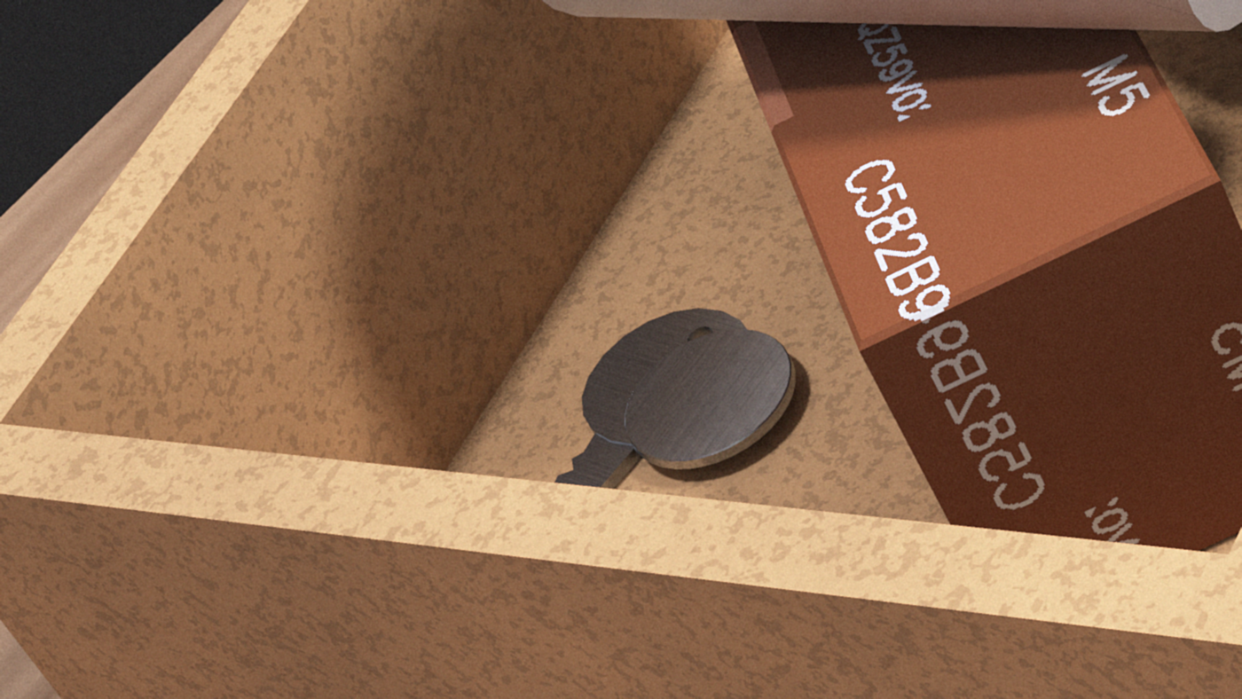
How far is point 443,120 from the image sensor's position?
0.559 m

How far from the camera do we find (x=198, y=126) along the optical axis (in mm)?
522

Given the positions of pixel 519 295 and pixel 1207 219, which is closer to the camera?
pixel 1207 219

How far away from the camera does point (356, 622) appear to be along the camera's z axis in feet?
1.512

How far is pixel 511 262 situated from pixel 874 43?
0.093 m

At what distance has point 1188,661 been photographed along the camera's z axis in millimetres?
382

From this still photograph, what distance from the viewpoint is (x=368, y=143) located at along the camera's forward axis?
0.546 meters

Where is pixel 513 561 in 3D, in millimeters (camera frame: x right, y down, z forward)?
(-12, 24, 431)

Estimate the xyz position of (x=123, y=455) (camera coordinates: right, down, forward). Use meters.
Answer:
(-0.062, 0.013, 0.475)

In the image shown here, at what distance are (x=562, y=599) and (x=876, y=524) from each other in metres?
0.042

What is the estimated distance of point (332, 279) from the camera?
1.777 feet

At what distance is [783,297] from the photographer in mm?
561

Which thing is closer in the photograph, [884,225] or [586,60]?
[884,225]

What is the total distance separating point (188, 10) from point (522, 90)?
189.1cm

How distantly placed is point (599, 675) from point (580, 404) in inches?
4.88

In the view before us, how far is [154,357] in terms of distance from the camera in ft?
1.685

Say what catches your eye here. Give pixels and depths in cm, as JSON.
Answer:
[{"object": "coin", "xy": [710, 398], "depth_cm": 54.3}]

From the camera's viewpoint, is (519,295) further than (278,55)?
Yes
